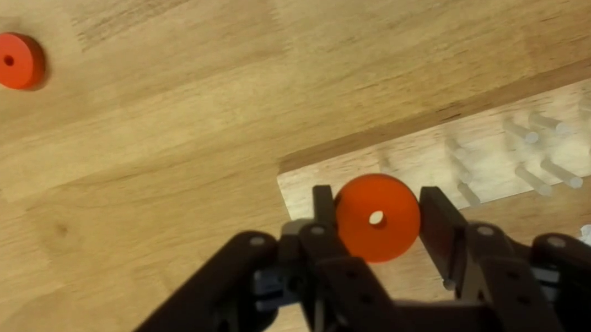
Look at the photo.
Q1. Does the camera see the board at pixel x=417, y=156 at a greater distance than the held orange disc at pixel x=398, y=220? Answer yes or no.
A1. yes

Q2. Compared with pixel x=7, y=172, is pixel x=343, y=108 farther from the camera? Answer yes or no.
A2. no

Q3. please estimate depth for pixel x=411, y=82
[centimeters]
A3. ~24.5 centimetres

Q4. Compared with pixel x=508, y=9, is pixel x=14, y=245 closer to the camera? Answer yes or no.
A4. no

